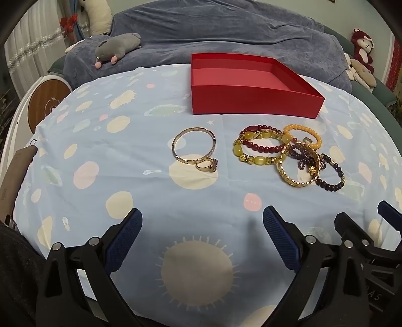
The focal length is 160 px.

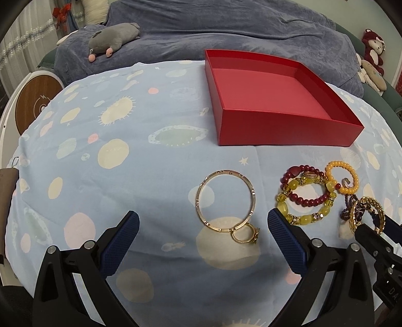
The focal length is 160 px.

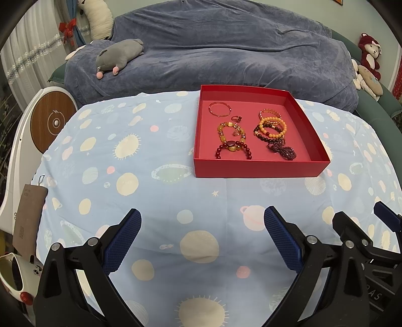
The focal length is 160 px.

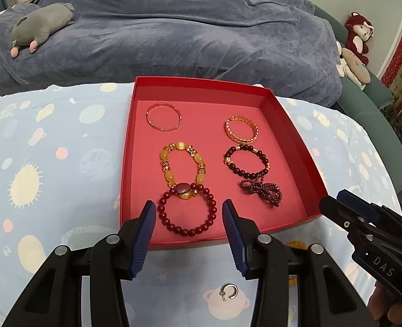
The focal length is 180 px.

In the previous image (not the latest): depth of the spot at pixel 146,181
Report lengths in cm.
roughly 25.5 cm
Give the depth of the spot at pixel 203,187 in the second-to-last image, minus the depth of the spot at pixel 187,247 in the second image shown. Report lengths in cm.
12.9 cm
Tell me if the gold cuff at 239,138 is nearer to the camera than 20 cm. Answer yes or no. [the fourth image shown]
no
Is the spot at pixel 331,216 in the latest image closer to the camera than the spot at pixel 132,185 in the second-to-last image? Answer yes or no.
yes
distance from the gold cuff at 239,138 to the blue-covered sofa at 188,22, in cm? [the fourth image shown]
roughly 88.4 cm
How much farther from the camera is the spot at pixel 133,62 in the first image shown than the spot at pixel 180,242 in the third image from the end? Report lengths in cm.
63.1 cm
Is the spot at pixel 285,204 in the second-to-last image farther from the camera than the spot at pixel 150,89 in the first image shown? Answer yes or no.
no
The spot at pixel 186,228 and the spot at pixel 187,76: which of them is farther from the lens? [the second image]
the spot at pixel 187,76
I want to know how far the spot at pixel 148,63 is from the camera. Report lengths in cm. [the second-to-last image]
roughly 77.8 cm
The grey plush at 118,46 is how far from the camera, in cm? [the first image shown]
roughly 71.2 cm
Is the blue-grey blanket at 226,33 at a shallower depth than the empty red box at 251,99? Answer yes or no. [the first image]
no
